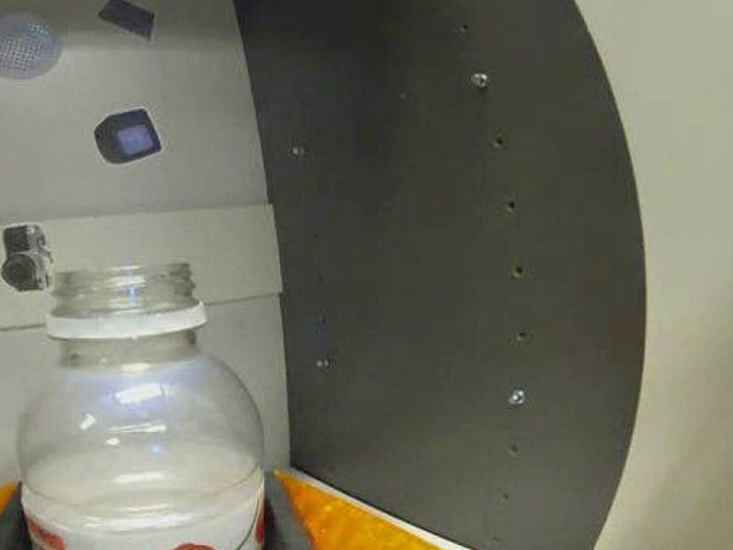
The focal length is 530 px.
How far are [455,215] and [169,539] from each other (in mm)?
201

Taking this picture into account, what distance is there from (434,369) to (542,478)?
89mm

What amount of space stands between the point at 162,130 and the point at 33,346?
191 millimetres

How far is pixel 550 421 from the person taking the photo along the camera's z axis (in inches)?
8.43

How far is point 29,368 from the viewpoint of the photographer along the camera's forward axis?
0.254 m

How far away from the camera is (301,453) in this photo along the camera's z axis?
362mm

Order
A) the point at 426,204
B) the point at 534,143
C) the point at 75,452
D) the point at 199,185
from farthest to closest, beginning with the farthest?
the point at 199,185, the point at 426,204, the point at 534,143, the point at 75,452

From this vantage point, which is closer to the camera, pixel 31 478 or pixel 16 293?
pixel 31 478

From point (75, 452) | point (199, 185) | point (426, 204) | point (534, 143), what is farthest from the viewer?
point (199, 185)

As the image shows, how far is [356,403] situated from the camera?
1.038 feet

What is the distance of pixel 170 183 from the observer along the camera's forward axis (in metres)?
0.325

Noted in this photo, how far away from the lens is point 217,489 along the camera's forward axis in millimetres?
106

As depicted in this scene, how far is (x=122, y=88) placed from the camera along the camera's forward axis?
311 mm

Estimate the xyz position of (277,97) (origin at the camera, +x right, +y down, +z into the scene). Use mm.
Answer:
(-57, -143, 349)

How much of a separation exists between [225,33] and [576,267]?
336 millimetres

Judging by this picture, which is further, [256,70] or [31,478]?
[256,70]

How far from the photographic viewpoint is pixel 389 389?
29.4 centimetres

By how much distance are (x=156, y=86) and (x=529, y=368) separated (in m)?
0.316

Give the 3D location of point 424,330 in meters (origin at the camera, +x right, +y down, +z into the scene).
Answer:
(0.032, 0.033, 0.273)

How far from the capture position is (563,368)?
0.686 ft

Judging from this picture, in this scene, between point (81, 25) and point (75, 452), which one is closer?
point (75, 452)

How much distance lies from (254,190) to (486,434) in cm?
24.6

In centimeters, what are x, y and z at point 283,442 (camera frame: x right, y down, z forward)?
(-5.3, 14.3, 37.1)
